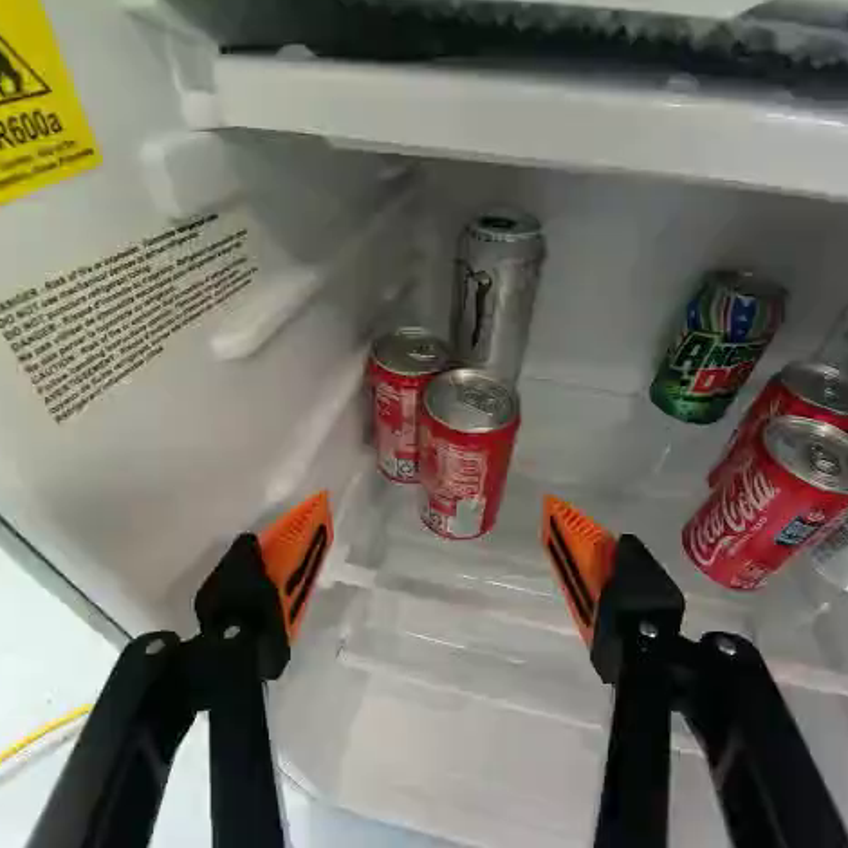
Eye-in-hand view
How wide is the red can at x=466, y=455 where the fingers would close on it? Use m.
0.054 meters

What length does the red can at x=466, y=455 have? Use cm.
11.3 centimeters

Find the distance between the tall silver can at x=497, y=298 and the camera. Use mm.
310 millimeters

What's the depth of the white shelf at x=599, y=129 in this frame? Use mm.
104 millimeters

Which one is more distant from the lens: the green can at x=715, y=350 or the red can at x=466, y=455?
The green can

